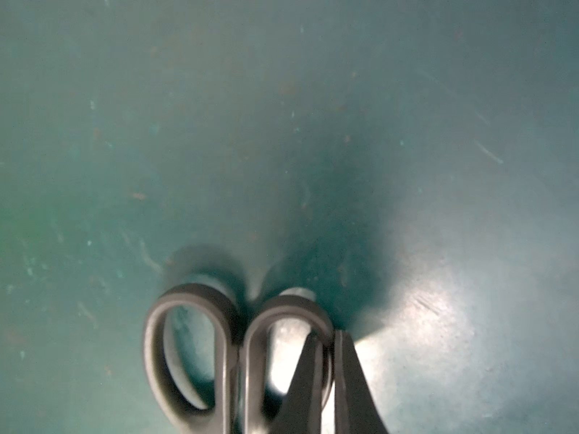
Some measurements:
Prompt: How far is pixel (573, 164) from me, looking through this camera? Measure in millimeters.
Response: 76

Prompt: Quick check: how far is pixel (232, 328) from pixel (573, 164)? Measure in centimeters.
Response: 13.6

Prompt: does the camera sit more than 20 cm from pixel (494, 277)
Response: no

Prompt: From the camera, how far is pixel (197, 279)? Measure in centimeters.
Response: 10.8

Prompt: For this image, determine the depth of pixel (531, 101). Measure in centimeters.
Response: 7.5

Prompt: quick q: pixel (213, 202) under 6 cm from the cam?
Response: no

